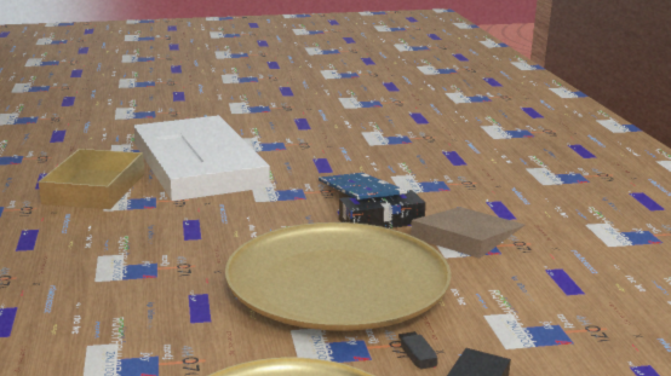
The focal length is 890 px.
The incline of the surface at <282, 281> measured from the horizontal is 0°.
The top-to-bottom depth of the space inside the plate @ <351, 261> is 0.6 inches.
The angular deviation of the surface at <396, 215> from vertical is 0°.
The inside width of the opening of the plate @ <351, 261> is 7.3 inches.
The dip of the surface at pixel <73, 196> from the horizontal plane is 90°.
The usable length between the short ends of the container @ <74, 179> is 4.0 inches.
